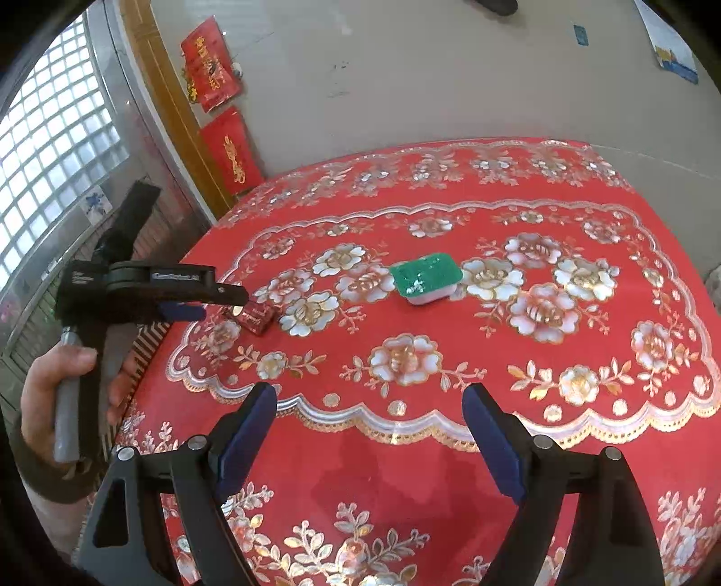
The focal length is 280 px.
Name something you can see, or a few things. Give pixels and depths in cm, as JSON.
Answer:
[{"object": "green-lidded snack cup", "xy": [426, 276], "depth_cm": 21.7}]

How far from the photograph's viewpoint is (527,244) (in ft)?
0.762

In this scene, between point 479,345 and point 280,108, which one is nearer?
point 479,345

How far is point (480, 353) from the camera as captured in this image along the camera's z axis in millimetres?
178

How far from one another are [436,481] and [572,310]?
0.159 metres

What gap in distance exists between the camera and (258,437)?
0.090m

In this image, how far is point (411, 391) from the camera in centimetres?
17.5

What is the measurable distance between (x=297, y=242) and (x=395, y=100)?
0.410 metres

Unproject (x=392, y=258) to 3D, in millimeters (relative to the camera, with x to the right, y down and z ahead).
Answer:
(25, -51, 274)

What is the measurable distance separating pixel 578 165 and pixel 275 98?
0.674 metres

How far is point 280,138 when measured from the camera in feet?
1.960

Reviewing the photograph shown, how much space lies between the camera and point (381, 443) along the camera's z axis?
157 mm

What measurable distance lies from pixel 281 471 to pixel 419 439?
9.5 cm

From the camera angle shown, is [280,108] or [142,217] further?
[280,108]

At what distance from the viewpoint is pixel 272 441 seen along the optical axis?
176 mm

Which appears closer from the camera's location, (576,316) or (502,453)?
(502,453)

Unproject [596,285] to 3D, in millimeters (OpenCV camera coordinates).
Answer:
(195, -22, 176)

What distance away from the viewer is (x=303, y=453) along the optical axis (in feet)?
0.540
